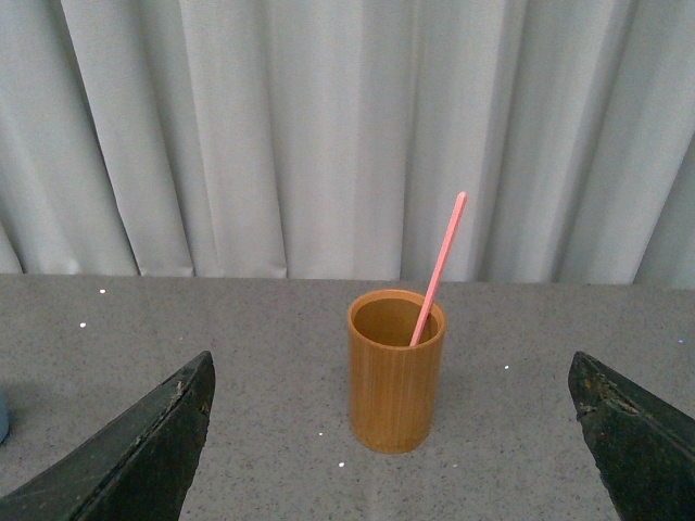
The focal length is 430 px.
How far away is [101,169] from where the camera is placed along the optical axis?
22.57 inches

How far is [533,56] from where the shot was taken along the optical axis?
53.4cm

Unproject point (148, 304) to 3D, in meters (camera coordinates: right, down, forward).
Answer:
(-0.275, 0.053, 0.594)

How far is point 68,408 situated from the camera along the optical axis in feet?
1.451

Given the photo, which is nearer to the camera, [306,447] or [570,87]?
[306,447]

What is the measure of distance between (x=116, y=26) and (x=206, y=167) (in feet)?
0.579

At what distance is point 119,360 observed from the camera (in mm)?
503

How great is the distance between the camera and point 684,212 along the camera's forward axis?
61.2 cm

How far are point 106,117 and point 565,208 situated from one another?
1.972ft

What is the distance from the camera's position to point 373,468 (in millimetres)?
384

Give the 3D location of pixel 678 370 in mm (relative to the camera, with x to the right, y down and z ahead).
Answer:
(376, 120, 488)

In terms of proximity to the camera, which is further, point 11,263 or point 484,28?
point 11,263

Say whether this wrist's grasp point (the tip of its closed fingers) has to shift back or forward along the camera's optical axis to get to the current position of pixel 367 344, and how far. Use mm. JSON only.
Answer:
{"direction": "forward", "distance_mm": 241}

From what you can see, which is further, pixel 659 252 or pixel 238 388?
pixel 659 252

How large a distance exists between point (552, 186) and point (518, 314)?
0.179 meters

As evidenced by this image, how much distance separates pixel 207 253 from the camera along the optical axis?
64.9 cm

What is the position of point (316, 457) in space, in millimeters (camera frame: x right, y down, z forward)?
(-28, 175, 394)

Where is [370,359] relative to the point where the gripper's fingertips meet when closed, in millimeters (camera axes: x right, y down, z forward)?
(11, 53, 246)

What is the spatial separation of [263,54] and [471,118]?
26.5 centimetres

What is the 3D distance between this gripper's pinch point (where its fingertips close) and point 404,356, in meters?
0.243

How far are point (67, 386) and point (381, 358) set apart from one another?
1.186ft

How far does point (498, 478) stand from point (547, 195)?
14.98 inches

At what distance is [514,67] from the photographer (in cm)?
53.0

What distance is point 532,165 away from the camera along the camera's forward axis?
1.949 feet

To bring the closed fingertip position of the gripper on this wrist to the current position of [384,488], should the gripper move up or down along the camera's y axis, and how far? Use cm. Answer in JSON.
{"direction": "down", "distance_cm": 16.8}

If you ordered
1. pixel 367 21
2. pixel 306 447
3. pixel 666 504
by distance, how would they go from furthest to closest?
pixel 367 21 > pixel 306 447 > pixel 666 504

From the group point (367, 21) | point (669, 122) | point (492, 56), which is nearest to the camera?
point (367, 21)
